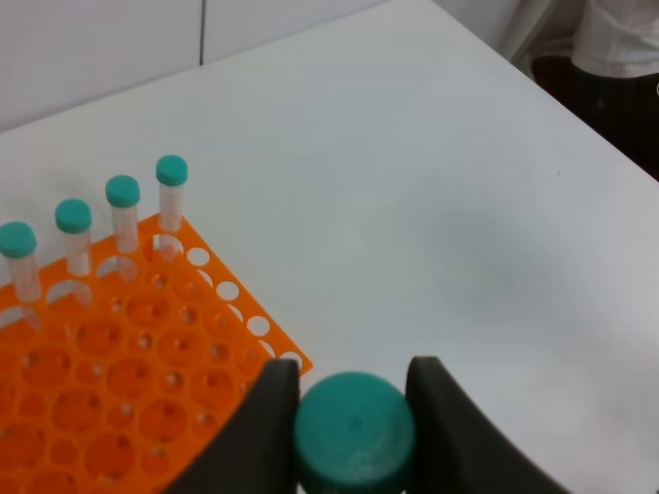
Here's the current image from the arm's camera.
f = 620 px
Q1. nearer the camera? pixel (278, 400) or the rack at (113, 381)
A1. pixel (278, 400)

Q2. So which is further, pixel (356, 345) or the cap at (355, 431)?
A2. pixel (356, 345)

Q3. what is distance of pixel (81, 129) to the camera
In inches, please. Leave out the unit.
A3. 21.7

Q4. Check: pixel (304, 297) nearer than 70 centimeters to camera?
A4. Yes

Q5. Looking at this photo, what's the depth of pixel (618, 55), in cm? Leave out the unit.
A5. 91.9

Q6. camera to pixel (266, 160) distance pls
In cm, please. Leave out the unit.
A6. 57.9

